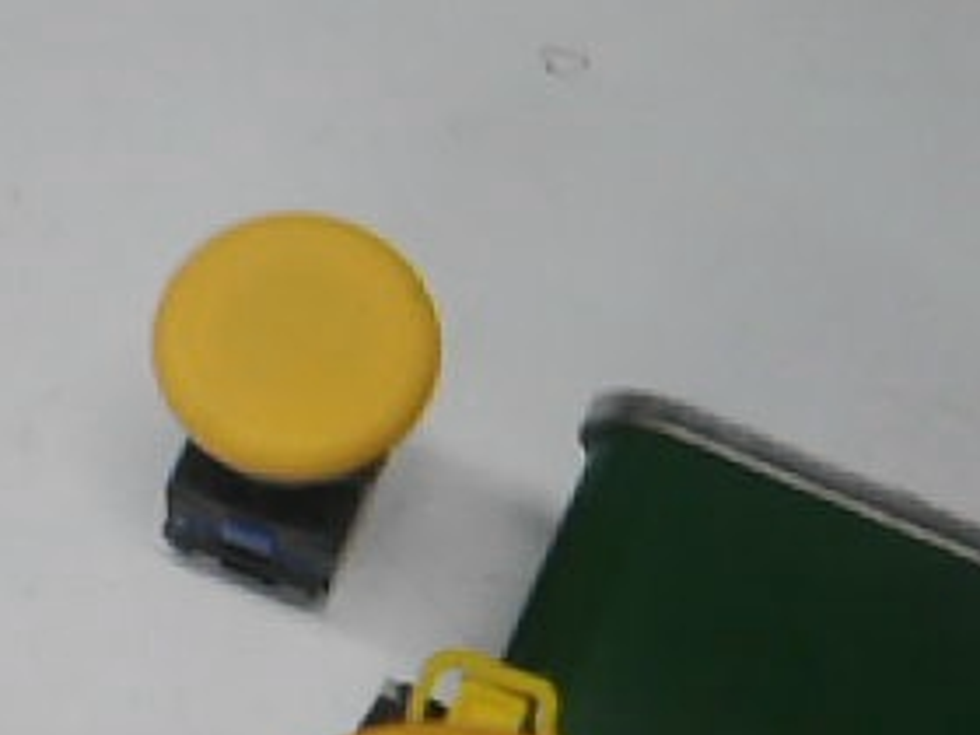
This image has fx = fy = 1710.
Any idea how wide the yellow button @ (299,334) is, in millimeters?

around 38 mm

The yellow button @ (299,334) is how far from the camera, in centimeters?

around 22.9 cm

